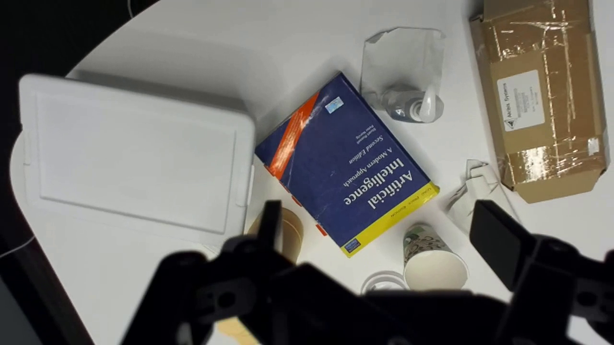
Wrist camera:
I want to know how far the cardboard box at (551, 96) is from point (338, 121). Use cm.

29.4 centimetres

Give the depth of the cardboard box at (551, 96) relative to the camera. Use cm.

48.5 centimetres

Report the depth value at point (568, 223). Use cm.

57.6 centimetres

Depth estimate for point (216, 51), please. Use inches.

21.8 inches

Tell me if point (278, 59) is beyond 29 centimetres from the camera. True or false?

true

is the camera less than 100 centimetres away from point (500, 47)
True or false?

true

